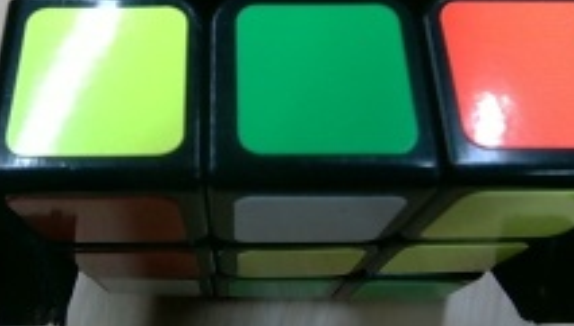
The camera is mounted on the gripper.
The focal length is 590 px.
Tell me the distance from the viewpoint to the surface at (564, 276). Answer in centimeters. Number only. 7.0
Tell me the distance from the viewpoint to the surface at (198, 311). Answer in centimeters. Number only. 10.3
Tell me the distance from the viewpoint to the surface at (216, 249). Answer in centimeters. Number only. 6.5
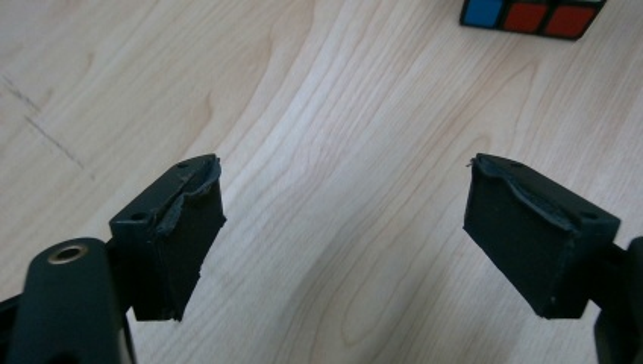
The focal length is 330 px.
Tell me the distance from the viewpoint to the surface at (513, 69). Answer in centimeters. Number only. 15.8
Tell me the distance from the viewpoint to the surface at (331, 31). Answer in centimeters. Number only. 18.5
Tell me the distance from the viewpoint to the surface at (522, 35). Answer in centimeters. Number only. 16.5
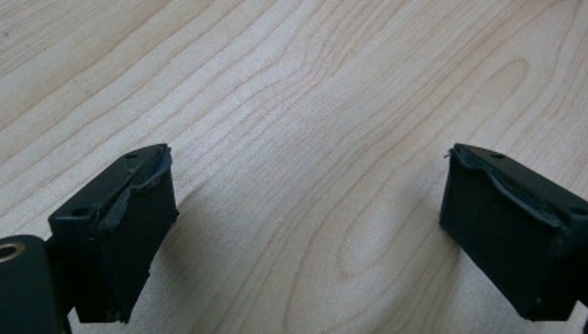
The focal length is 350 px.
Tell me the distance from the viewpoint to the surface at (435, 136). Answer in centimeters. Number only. 11.5
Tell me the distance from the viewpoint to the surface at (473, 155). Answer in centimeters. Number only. 8.5
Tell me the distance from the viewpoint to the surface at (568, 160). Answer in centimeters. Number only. 11.2
